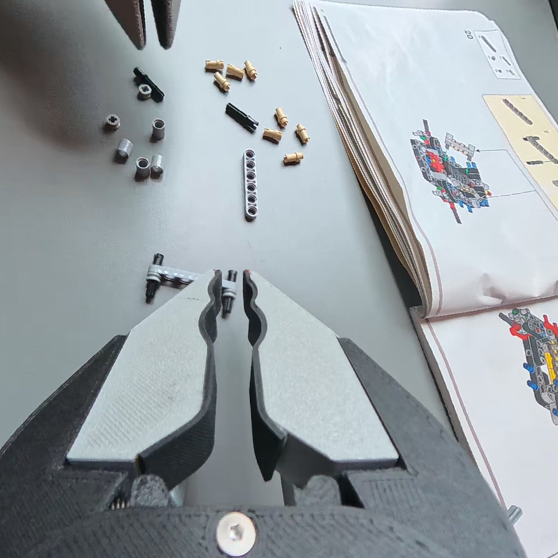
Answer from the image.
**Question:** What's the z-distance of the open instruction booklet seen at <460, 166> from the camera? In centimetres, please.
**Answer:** It's 26.8 cm away.

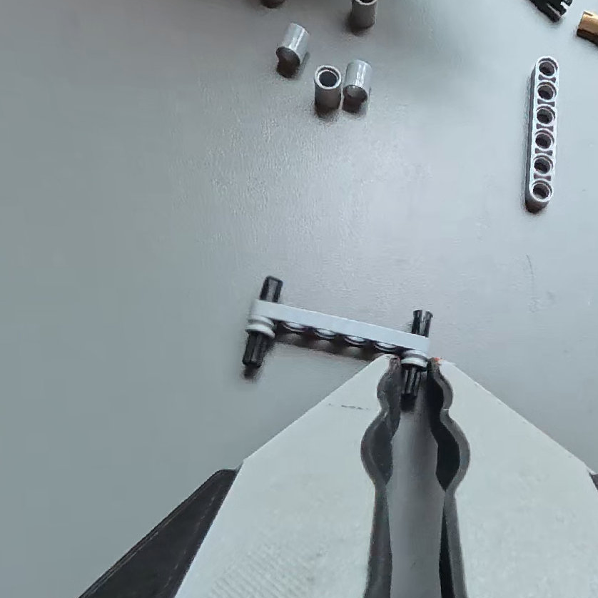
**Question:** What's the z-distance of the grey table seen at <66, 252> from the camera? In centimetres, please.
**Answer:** It's 16.9 cm away.

